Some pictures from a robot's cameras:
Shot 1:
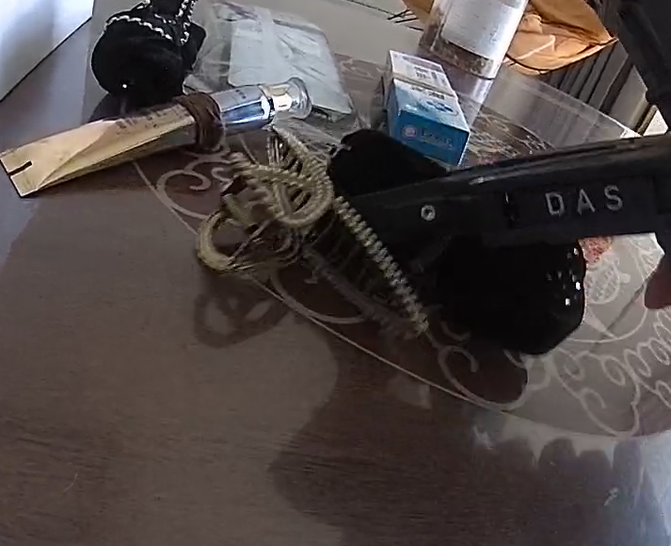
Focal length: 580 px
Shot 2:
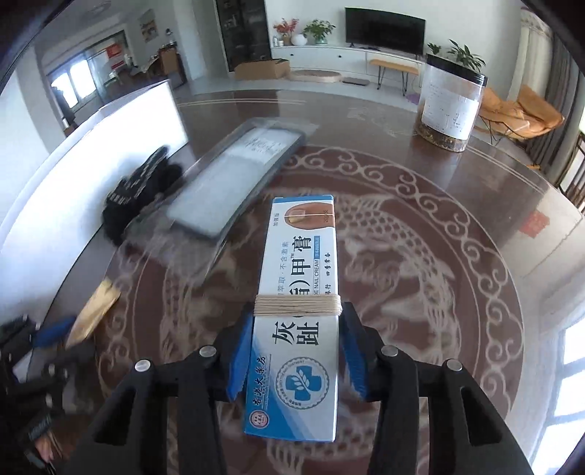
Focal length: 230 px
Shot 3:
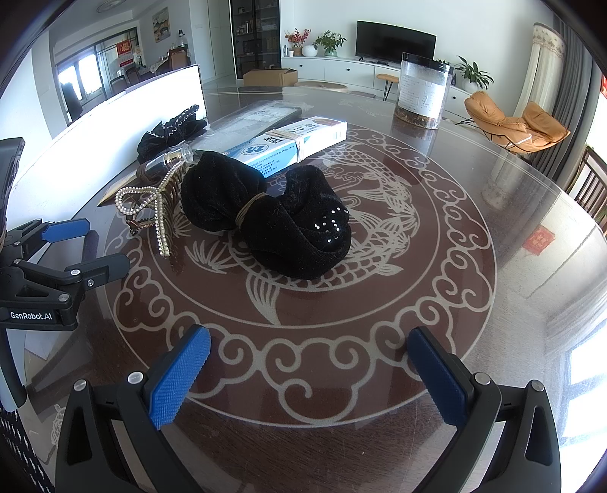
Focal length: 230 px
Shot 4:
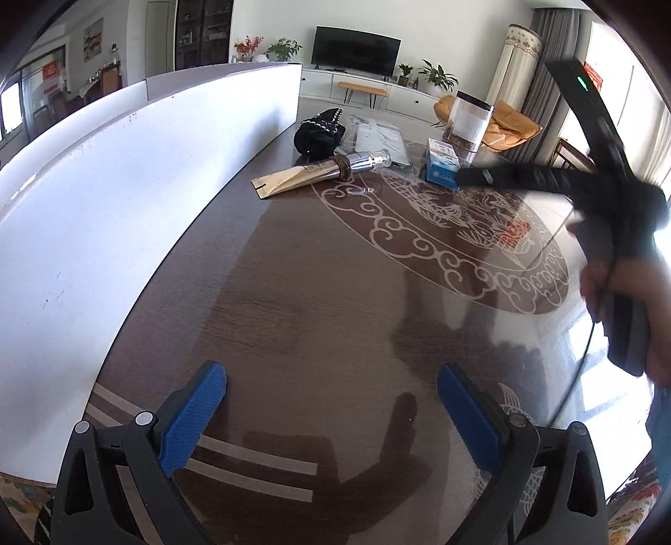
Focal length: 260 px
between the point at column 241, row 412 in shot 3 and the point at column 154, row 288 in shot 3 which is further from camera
The point at column 154, row 288 in shot 3.
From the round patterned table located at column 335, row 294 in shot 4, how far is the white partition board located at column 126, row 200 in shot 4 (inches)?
~5.3 inches.
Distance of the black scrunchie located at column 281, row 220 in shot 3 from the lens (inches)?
~4.6 inches.
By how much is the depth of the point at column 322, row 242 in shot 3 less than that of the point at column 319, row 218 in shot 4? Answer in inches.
3.1 inches.
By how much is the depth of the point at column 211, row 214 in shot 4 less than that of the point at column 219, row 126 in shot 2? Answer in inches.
4.1 inches.
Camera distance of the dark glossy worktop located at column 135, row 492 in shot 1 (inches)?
~4.9 inches.
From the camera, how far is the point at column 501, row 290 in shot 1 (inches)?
~8.1 inches.
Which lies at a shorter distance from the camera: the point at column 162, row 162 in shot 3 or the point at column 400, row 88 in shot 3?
The point at column 162, row 162 in shot 3.
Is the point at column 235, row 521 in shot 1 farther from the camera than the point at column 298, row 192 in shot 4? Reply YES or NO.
NO.
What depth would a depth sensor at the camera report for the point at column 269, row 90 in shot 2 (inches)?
~14.8 inches.
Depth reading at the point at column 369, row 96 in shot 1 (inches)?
~15.0 inches.
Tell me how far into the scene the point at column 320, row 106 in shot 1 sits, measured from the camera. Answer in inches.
~12.1 inches.
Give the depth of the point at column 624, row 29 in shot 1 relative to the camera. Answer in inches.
~5.7 inches.
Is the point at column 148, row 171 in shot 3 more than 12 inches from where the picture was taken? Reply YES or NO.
NO.
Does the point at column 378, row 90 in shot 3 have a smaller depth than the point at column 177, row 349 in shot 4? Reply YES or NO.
NO.
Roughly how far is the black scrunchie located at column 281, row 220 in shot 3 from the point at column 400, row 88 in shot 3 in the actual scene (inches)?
~13.1 inches.
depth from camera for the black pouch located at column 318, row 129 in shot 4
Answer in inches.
~9.1 inches.
